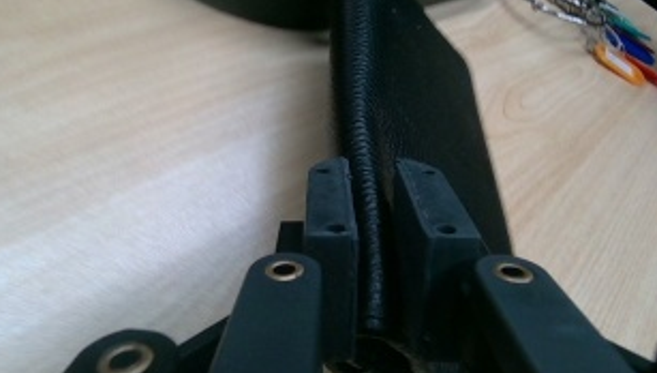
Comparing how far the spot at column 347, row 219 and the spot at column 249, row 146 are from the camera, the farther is the spot at column 249, row 146.
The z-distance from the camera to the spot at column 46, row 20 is 180 millimetres.
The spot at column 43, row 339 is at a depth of 118 millimetres.
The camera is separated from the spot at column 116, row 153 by 157 millimetres.
